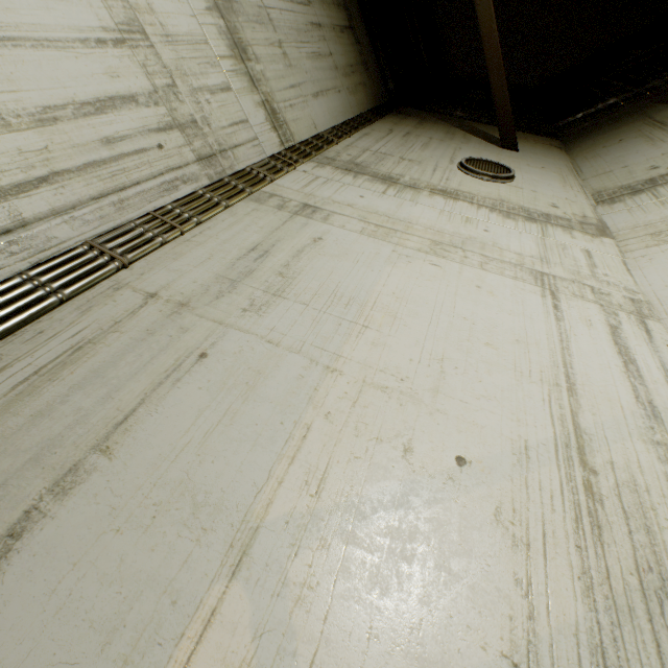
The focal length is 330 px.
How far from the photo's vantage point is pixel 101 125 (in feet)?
8.26

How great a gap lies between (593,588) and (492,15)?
24.1ft

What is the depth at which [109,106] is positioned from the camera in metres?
2.58

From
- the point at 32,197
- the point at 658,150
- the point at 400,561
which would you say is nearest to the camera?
the point at 400,561

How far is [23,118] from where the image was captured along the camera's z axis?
83.7 inches

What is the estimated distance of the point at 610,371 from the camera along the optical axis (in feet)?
6.93

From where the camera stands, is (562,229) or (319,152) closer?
(562,229)

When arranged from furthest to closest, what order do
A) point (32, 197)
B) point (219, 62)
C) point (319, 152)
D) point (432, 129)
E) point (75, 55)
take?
point (432, 129) → point (319, 152) → point (219, 62) → point (75, 55) → point (32, 197)

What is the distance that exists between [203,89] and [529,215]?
12.5ft

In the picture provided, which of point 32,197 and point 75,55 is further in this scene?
point 75,55

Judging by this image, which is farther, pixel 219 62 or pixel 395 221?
pixel 219 62

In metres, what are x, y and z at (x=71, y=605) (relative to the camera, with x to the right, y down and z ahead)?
(-0.81, 0.83, 1.03)

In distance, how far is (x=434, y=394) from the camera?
5.92 ft

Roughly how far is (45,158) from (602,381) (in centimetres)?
382

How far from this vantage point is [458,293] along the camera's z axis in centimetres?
254

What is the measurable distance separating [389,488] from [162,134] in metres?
3.34

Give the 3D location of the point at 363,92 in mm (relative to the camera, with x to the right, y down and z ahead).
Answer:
(622, -5056, 6988)

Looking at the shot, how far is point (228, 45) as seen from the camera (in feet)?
12.4

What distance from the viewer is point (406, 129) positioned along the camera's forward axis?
642 centimetres

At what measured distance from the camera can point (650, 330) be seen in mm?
2498

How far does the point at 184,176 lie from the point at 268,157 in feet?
4.16

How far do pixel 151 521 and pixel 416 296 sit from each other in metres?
2.00

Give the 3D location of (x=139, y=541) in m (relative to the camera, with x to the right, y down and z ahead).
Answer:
(-0.68, 0.72, 1.17)
